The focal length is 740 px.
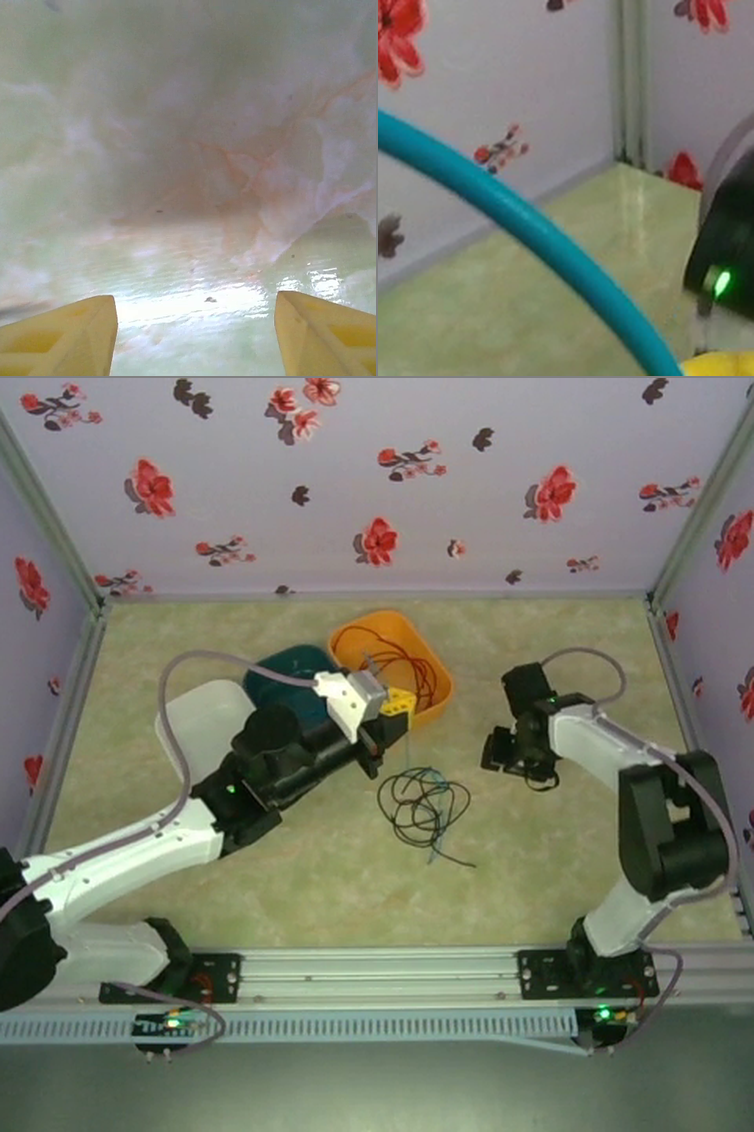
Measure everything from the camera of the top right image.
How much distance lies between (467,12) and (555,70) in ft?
0.435

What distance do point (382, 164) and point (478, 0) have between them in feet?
0.559

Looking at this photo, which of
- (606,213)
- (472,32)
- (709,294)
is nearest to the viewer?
(709,294)

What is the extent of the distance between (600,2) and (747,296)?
1.948 feet

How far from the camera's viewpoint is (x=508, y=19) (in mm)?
738

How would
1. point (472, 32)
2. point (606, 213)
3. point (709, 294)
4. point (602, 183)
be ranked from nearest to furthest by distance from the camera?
point (709, 294) → point (472, 32) → point (606, 213) → point (602, 183)

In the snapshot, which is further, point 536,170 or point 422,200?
point 536,170

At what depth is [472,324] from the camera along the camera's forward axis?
0.636m

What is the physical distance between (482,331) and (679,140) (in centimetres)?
35.4

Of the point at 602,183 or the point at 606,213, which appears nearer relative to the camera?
the point at 606,213

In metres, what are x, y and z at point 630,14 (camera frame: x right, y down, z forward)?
(0.071, -0.194, 0.819)

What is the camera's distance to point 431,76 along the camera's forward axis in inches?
27.58

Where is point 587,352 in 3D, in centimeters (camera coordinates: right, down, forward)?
(1.9, 12.6, 59.3)

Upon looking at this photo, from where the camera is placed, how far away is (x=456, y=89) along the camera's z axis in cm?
72.3

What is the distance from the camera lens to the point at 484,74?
0.739 m

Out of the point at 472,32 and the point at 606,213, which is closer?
the point at 472,32

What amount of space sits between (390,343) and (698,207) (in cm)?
31.4

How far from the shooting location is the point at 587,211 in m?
0.776

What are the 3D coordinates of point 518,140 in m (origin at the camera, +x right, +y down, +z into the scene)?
(-0.047, -0.051, 0.797)

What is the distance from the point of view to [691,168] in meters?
0.875

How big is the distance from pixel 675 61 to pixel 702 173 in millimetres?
139

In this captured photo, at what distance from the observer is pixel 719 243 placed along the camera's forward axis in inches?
10.96

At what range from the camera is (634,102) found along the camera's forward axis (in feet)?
2.856
